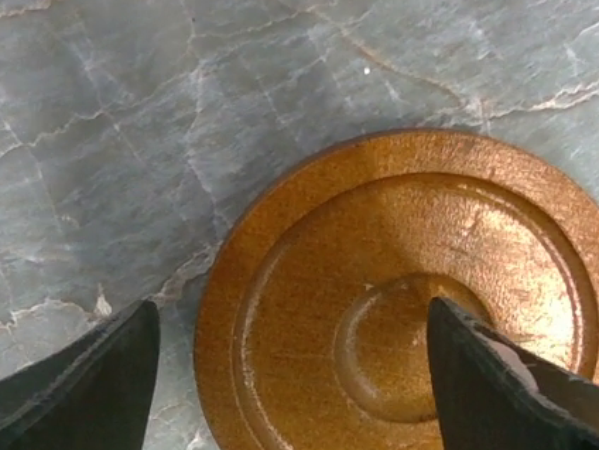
Q: For this image, determine the depth of point (490, 106).
A: 14.6 centimeters
Q: Tell me how far into the scene point (279, 314) sits, measured from the camera.
A: 15.0 centimeters
Q: depth from camera for point (533, 297)
A: 15.1 centimeters
Q: How much distance separates the camera from point (437, 84)?
A: 14.4 centimeters
